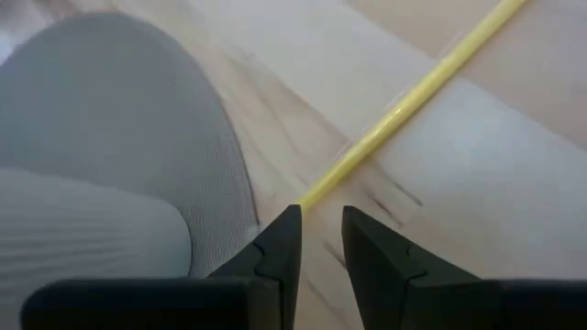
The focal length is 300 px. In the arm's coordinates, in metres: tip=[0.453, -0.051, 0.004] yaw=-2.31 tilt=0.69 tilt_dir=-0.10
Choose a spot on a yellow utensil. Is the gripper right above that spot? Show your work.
Yellow utensil: at (414, 96)
Where the gripper would land: (330, 217)
Offset right in the picture ≈ 0.033 m
Offset up in the picture ≈ 0.044 m
Picture right, in the arm's axes = (cos(yaw), sin(yaw)) = (cos(-2.31), sin(-2.31)) = (-0.674, -0.739)
Picture up, in the arm's axes = (-sin(yaw), cos(yaw)) = (0.739, -0.674)
Move = offset right · picture right + offset up · picture up = 0.033 · (-0.674, -0.739) + 0.044 · (0.739, -0.674) = (0.010, -0.054) m
Goal = tip + move = (0.453, -0.051) + (0.010, -0.054) = (0.463, -0.105) m
Distance to move = √(0.010² + (-0.054)²) = 0.055 m
Lined up (within 0.02 m)? 0.055 ≥ 0.02, so no
